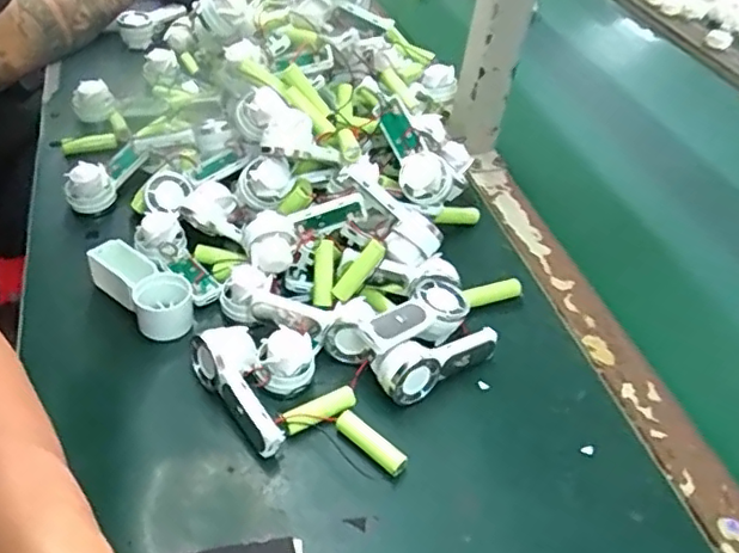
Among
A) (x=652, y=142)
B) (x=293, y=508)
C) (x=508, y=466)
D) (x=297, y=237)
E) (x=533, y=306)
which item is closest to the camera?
(x=293, y=508)

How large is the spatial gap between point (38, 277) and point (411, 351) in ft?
0.99

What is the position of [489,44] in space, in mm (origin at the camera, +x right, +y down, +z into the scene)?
(115, -224, 667)

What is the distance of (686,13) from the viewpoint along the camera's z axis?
1103 mm

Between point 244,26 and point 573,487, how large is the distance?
49.1 centimetres

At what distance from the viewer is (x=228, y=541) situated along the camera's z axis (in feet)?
1.26

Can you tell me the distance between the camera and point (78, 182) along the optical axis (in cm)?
57.4

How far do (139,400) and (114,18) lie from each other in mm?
623

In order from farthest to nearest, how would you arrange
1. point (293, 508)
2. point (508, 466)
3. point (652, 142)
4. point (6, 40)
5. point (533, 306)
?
point (652, 142) > point (6, 40) > point (533, 306) > point (508, 466) > point (293, 508)

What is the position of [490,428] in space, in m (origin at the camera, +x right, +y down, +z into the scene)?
(0.082, 0.103, 0.470)

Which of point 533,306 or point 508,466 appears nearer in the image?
point 508,466

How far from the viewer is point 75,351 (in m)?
0.48

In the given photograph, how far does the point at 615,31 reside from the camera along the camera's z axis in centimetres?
109.5

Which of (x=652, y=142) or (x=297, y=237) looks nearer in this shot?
(x=297, y=237)

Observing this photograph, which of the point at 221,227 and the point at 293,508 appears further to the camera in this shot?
the point at 221,227

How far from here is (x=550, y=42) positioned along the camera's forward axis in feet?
3.69

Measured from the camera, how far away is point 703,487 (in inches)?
17.53

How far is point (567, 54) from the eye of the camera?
1124 millimetres

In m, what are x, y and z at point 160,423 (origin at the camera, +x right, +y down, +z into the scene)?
(-0.137, 0.096, 0.437)

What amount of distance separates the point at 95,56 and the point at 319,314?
1.804 ft

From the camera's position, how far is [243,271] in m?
0.50

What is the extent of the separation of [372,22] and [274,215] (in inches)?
10.08

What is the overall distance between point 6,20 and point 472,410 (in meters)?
0.67
